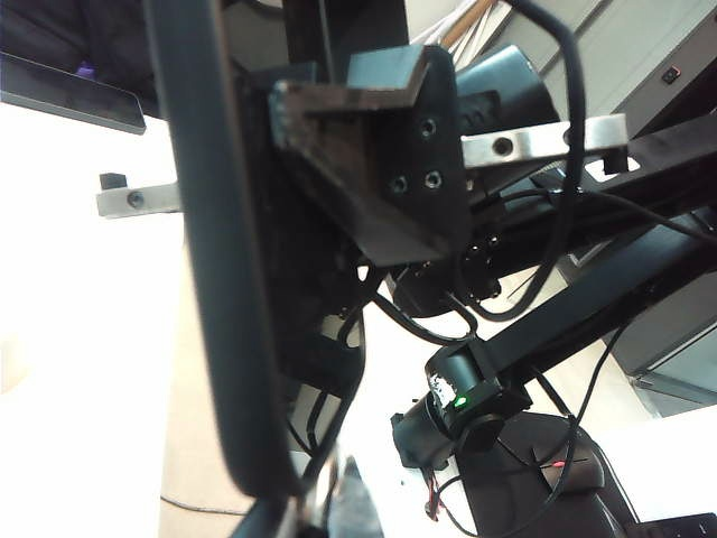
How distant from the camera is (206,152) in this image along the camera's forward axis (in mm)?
67

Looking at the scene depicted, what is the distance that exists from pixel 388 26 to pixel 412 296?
137 mm

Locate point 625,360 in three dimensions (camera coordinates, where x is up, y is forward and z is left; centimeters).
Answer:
(-54.3, 308.3, -155.3)

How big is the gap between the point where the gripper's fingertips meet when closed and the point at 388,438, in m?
0.440

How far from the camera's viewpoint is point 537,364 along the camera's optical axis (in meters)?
0.423

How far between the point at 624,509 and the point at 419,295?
0.571m

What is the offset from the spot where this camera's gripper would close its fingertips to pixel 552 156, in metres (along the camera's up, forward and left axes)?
(0.074, 0.068, -0.068)

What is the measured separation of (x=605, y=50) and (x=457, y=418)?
3677 mm

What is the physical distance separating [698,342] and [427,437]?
308.9 centimetres

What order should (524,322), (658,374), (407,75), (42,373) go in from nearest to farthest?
(407,75), (42,373), (524,322), (658,374)

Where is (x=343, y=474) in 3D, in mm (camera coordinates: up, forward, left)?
(-36, 89, 4)

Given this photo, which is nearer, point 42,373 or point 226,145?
point 226,145

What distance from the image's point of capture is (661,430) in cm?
70.5

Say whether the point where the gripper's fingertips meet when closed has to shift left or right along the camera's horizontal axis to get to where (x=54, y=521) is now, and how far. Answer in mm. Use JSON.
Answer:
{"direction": "left", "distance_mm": 178}

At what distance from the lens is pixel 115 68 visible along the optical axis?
2.036 feet

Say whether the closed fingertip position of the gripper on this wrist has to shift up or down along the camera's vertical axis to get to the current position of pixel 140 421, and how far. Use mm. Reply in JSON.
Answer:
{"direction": "down", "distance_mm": 73}

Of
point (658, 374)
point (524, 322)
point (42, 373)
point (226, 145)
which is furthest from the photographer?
point (658, 374)

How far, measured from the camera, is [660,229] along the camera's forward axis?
1.201ft

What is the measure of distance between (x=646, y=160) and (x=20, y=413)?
41.9 centimetres

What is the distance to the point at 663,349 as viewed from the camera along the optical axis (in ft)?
9.628

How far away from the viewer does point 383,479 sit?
0.475 metres

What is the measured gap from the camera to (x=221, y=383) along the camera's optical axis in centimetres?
7.5

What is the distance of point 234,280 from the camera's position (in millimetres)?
70

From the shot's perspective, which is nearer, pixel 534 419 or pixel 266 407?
pixel 266 407

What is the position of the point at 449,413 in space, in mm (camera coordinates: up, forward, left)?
(-121, 433, -69)

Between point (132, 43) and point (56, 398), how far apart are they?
18.34 inches
